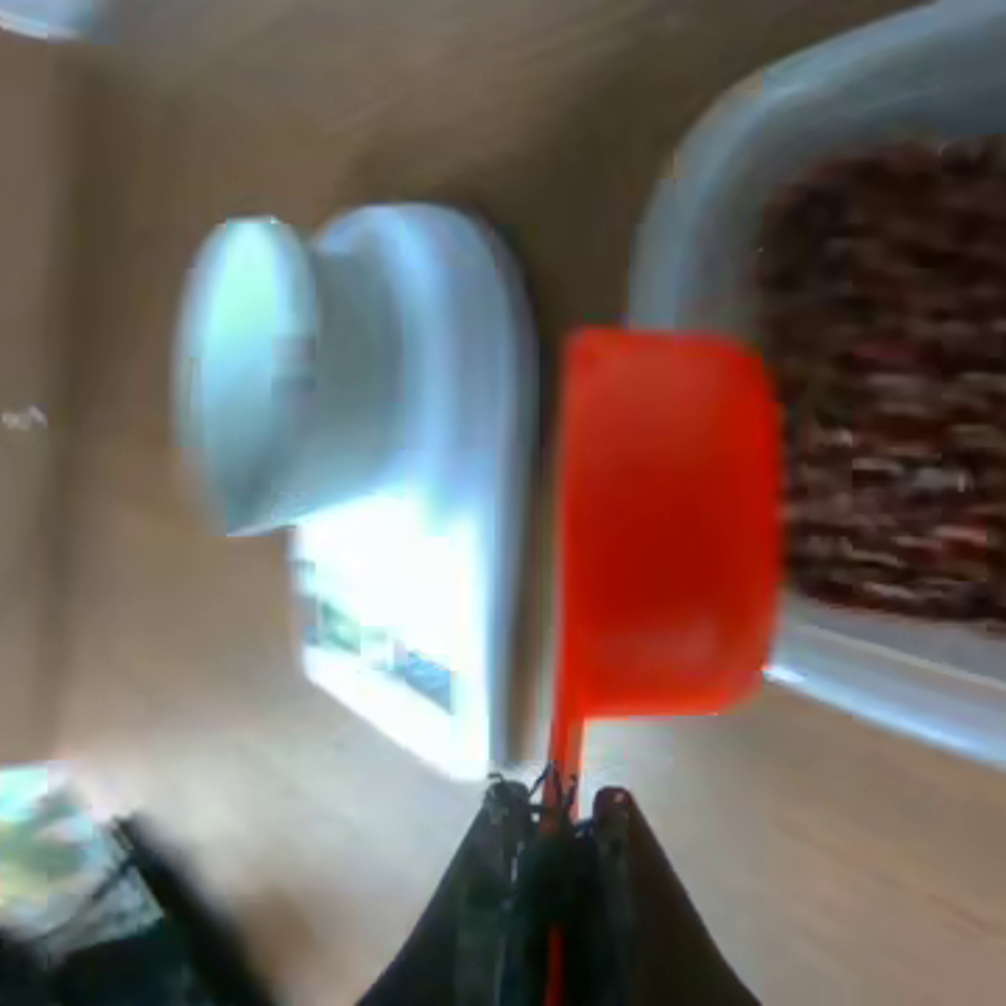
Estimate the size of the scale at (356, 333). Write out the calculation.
Physical size ~ 22.6 cm
Edge pixels: (356, 210), (356, 711)
Size in the image = 711 - 210 = 501 px
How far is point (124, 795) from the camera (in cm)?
78.9
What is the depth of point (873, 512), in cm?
18.0
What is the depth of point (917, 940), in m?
0.227
